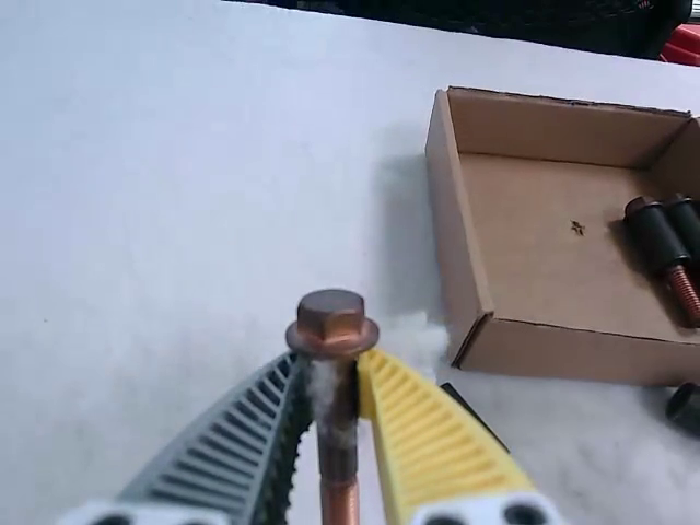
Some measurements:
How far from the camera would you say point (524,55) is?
approximately 40.9 cm
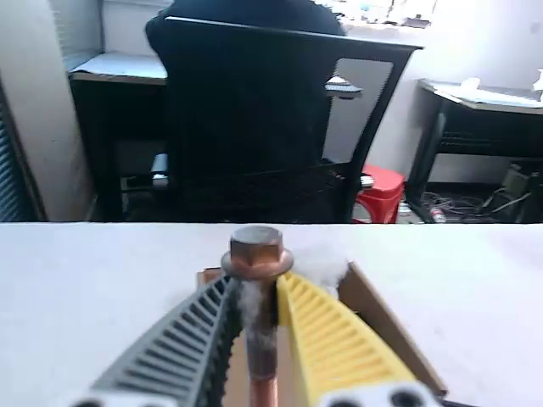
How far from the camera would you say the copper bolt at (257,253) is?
approximately 11.0 cm
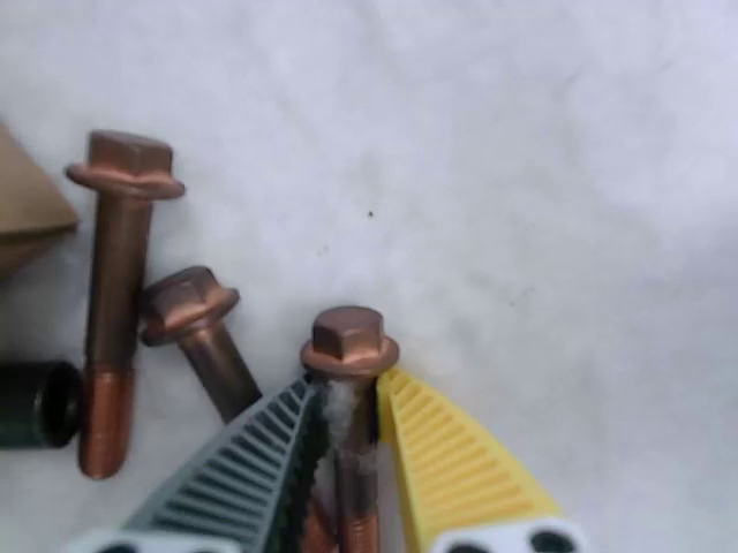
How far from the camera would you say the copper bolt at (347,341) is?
approximately 10.6 cm
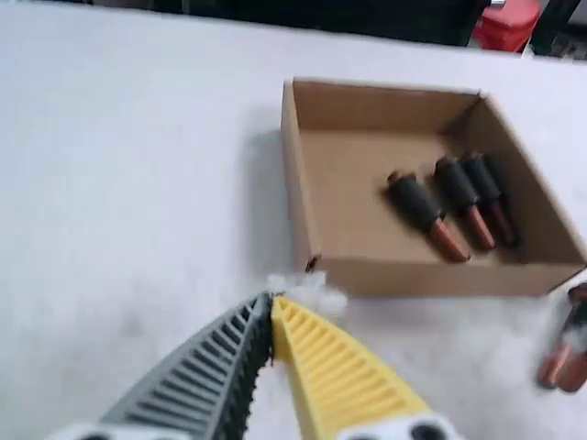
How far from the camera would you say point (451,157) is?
approximately 32.5 cm
